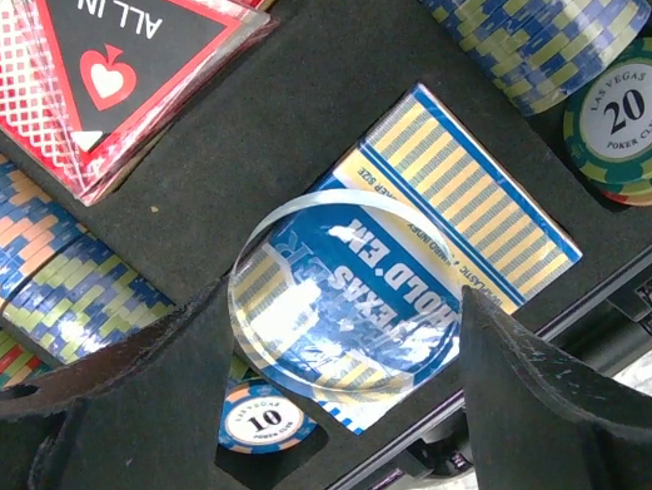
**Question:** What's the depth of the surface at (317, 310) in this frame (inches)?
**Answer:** 6.0

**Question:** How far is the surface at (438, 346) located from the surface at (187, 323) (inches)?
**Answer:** 3.0

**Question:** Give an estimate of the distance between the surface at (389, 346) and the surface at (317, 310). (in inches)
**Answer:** 0.9

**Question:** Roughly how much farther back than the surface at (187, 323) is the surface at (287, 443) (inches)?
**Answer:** 3.8

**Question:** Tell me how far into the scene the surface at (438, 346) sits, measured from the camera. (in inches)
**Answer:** 6.1

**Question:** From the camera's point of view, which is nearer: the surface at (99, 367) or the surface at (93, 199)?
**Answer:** surface at (99, 367)

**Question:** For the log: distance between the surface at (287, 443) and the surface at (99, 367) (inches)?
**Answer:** 5.2

